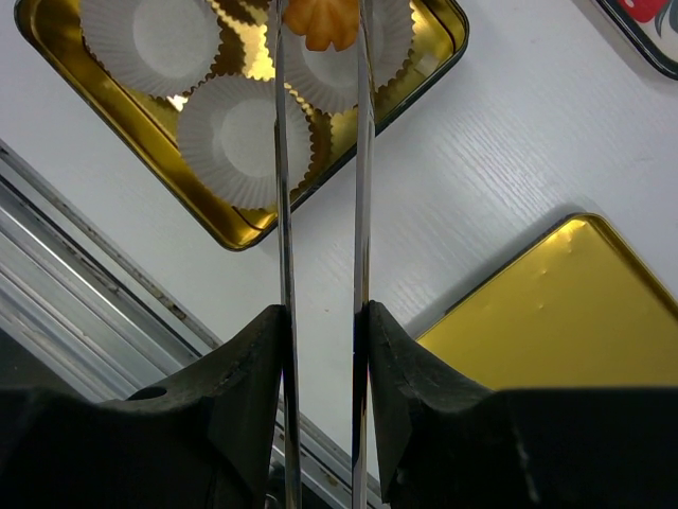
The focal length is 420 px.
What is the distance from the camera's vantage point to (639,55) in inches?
8.87

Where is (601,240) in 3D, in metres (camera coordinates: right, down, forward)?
(0.160, -0.011, 0.256)

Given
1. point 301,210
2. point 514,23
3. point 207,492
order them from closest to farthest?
1. point 207,492
2. point 514,23
3. point 301,210

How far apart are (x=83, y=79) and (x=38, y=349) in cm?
23.4

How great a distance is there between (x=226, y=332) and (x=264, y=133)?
0.494ft

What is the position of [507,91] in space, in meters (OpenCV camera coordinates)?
(0.096, -0.096, 0.240)

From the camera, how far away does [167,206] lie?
0.290m

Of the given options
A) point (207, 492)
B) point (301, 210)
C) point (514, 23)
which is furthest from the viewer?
point (301, 210)

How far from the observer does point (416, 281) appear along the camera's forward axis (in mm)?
282

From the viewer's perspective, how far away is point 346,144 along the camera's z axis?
0.242 meters

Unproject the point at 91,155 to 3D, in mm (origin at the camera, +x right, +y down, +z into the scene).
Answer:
(-172, -70, 286)

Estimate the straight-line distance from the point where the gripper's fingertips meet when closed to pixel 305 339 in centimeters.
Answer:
16.4

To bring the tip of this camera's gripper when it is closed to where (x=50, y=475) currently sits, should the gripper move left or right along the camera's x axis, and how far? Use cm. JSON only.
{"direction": "left", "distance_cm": 1.7}

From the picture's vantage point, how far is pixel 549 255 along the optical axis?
0.858 feet

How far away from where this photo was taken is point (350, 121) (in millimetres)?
240

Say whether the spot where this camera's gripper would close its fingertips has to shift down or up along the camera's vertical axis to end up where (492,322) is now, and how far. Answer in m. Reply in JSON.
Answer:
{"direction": "down", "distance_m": 0.025}

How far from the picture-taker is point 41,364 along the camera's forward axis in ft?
1.136

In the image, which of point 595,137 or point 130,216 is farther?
point 130,216

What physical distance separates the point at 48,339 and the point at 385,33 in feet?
1.124

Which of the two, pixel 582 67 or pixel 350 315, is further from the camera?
pixel 350 315

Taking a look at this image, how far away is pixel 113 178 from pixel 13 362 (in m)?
0.196

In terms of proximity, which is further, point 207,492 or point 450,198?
point 450,198

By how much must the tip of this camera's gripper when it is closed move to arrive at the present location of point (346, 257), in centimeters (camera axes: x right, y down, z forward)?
(0.9, -2.0, 13.4)

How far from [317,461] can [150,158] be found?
25.8 centimetres

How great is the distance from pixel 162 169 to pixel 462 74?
180 millimetres

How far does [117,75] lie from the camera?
0.755 feet

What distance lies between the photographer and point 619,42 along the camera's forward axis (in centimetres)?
22.5
